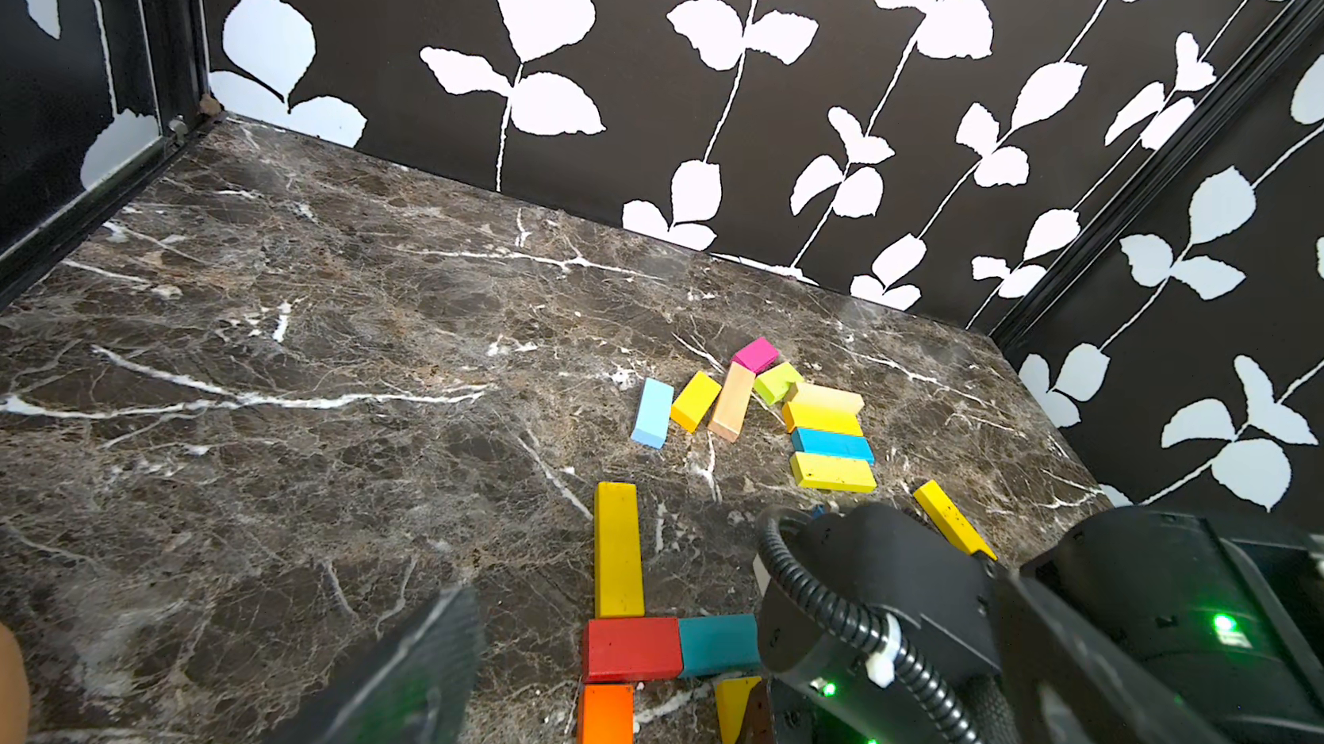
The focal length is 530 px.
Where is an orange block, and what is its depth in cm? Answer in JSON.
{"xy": [602, 738], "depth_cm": 29.3}
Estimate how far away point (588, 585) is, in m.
0.361
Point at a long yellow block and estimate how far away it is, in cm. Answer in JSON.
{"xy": [824, 473], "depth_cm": 52.0}
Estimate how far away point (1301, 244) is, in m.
0.673
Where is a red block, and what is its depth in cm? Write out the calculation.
Location: (634, 651)
Edges: (584, 651), (680, 648)
Size in the image = √((680 - 584)² + (651 - 648)²) = 96 px
Actual size ≈ 6.0 cm
Depth = focal length · actual size / size in the image = 530 · 6.0 / 96 = 33.1 cm
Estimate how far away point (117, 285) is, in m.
0.364
